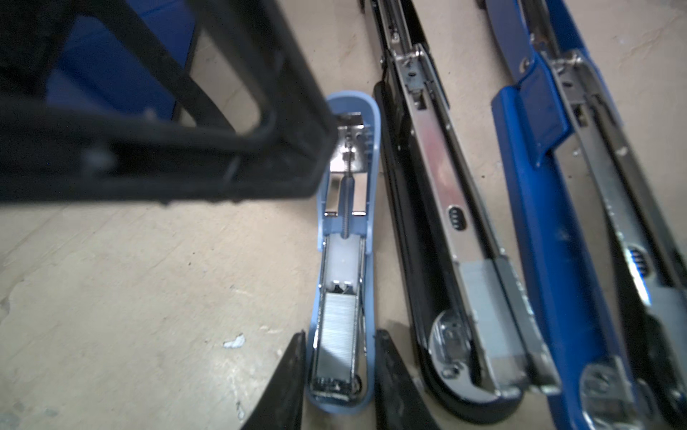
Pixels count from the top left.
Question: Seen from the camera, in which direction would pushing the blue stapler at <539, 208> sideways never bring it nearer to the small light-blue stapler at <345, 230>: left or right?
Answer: right

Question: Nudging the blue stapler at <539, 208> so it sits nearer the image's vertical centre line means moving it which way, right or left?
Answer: left

